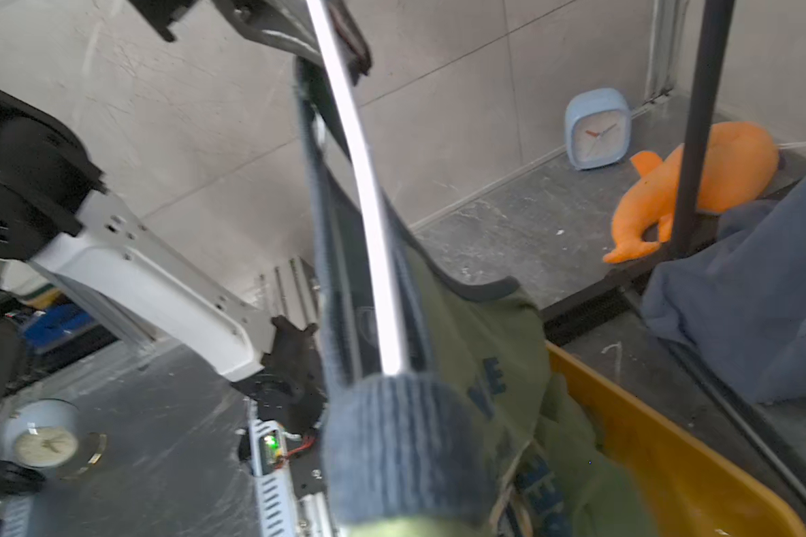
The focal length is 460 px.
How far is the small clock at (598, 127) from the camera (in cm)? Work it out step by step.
Physical size ≈ 9.3 cm
Edges: (565, 134), (629, 122)
Size in pixels = √((629 - 565)² + (134 - 122)²) = 65 px
Distance from the camera = focal length × physical size / size in pixels = 460 × 9.3 / 65 = 65.8 cm
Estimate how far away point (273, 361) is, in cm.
47.5
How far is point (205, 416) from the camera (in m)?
0.647
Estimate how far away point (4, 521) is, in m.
0.633
